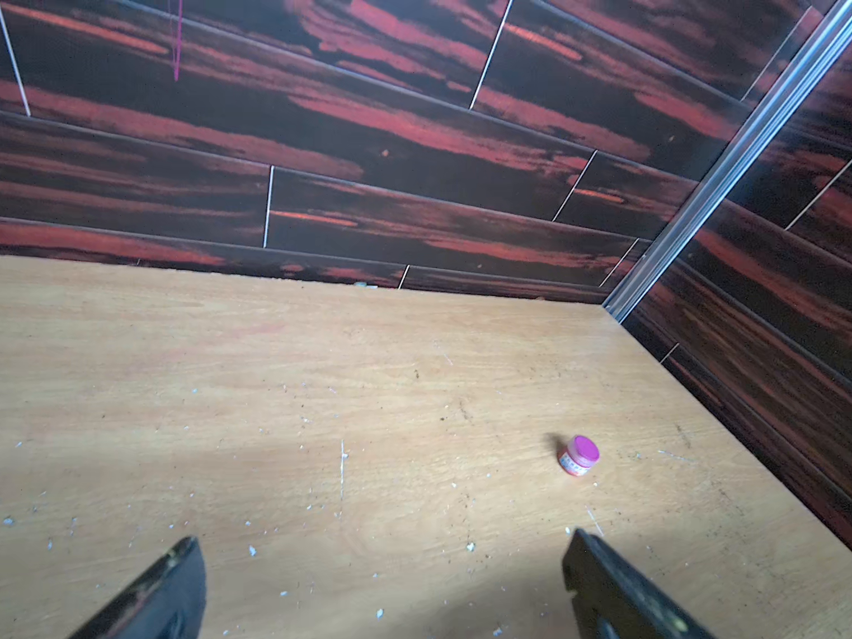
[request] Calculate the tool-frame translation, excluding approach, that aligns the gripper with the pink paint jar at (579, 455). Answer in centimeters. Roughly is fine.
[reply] Right by 22 cm, then down by 21 cm
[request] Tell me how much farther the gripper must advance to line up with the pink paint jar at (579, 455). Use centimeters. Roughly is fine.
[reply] 26 cm
